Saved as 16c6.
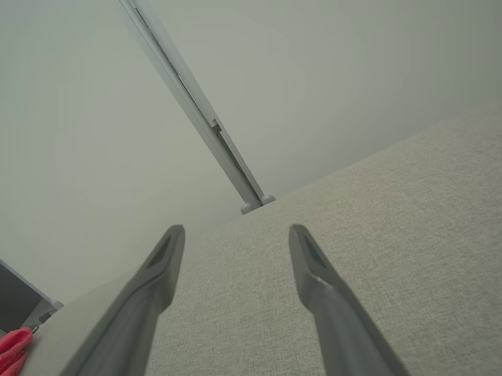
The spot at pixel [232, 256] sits 14 inches from the camera.
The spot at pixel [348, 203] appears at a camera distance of 13 inches.
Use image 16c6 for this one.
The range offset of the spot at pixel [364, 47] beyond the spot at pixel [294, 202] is 8 inches.
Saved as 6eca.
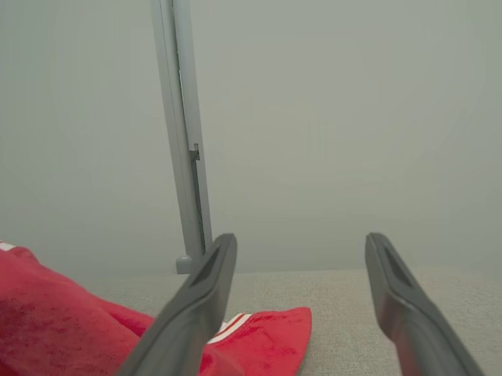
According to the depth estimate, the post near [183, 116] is 28 inches from the camera.
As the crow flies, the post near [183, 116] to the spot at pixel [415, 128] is 19 inches.
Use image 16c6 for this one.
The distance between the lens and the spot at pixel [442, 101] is 26 inches.
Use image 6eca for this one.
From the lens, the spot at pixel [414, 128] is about 25 inches away.
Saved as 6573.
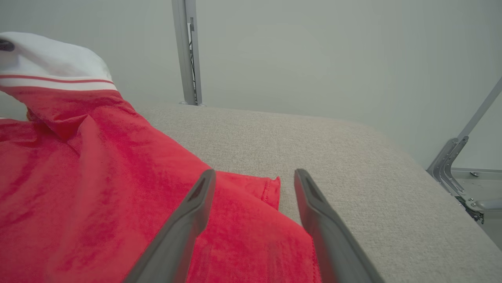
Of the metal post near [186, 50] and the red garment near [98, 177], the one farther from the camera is the metal post.
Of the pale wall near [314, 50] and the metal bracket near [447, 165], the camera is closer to the pale wall.
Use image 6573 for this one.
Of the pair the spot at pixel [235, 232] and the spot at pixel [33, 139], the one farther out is the spot at pixel [33, 139].
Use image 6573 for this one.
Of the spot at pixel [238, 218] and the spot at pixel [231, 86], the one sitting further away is the spot at pixel [231, 86].
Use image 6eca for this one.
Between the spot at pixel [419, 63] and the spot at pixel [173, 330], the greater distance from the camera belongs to the spot at pixel [419, 63].
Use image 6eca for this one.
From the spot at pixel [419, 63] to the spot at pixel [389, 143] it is 6 inches.
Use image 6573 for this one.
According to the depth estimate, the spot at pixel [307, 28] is 23 inches from the camera.
